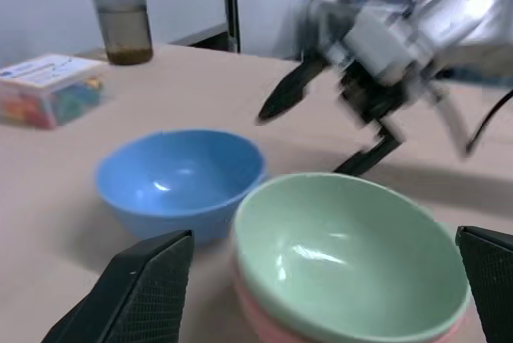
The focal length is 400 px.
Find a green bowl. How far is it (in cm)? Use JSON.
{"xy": [344, 261], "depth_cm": 28.5}
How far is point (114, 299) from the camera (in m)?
0.065
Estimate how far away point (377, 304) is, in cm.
25.6
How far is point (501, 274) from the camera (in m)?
0.083
